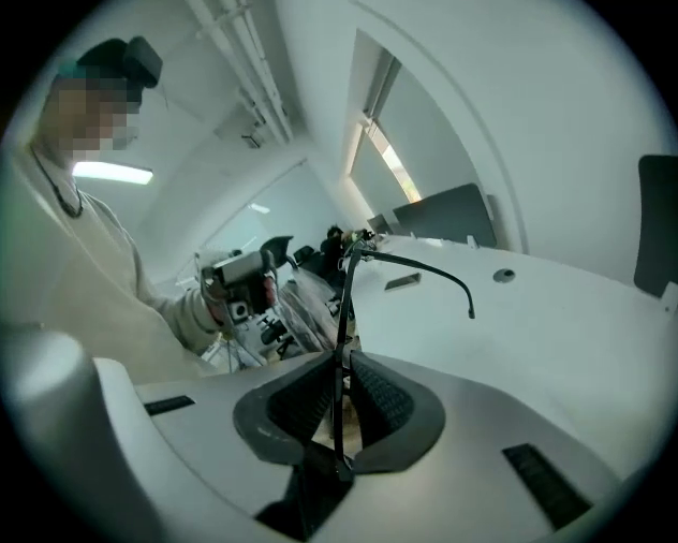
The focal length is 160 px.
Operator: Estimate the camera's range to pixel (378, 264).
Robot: 43.2 in
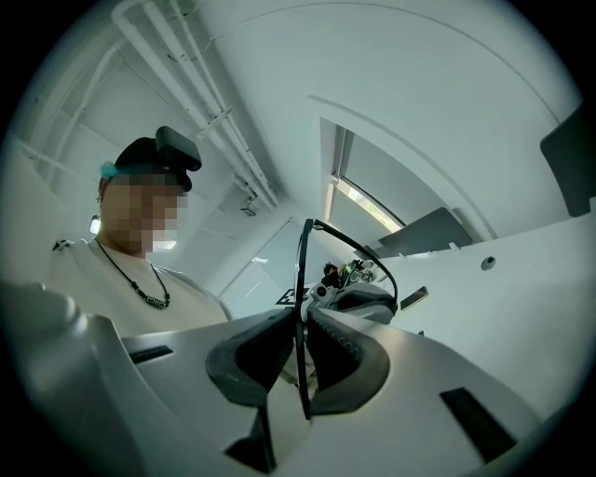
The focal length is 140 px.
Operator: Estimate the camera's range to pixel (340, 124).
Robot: 24.0 in
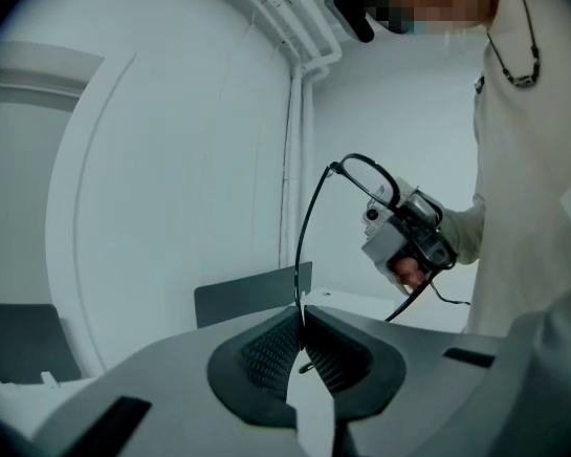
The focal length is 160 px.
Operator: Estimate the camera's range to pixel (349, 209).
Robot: 39.4 in
